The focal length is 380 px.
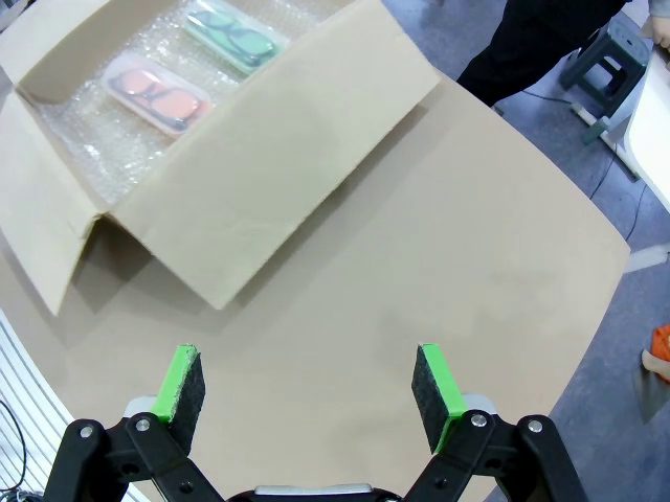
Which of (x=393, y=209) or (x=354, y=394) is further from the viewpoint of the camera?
(x=393, y=209)

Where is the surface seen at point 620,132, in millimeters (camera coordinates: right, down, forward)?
(1352, -599, 1361)

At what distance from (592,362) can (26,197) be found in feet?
5.52

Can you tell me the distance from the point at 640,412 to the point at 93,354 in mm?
1893

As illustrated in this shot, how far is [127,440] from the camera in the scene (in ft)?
0.27

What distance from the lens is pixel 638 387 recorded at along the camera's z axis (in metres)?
1.19

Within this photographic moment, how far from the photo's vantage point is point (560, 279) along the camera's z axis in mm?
376

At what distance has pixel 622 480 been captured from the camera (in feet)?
3.62

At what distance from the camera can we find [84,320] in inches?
13.33

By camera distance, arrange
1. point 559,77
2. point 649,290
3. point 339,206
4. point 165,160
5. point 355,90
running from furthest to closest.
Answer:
point 559,77
point 649,290
point 339,206
point 355,90
point 165,160

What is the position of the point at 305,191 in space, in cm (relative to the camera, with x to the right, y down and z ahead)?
(-2.8, -6.0, 33.8)

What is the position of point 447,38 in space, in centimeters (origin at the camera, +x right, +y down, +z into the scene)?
(53.8, -106.0, 155.1)

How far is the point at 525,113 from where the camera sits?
4.715ft

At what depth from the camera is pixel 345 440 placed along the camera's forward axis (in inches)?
13.03

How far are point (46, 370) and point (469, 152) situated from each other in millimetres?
544

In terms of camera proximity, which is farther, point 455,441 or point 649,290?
point 649,290

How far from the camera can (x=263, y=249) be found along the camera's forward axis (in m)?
0.33

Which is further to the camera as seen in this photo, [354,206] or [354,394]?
[354,206]

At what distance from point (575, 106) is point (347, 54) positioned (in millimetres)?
1660

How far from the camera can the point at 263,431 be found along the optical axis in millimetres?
329

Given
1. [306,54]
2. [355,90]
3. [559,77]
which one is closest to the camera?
[306,54]

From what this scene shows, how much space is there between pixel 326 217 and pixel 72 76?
1.225 ft

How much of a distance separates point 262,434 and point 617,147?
189.1 cm
